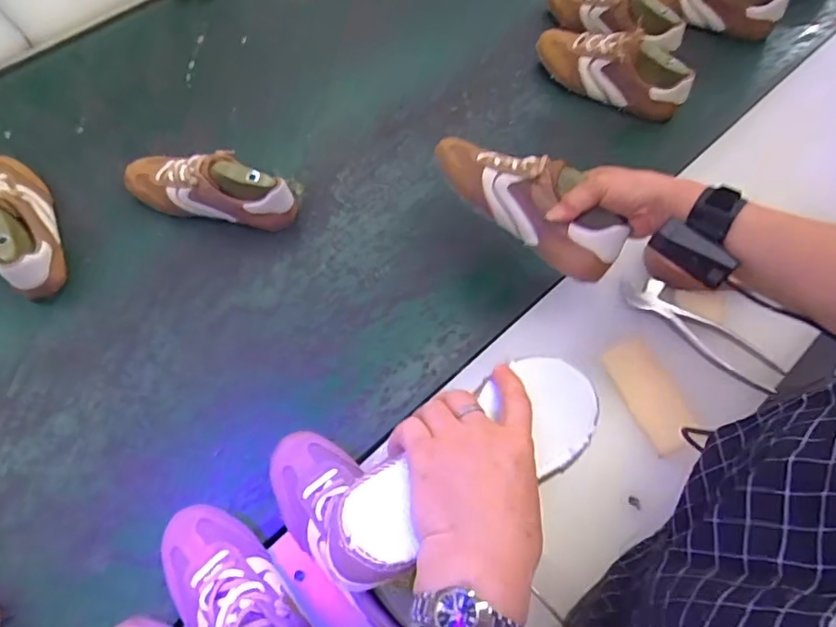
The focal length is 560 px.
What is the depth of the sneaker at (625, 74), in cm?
84.3
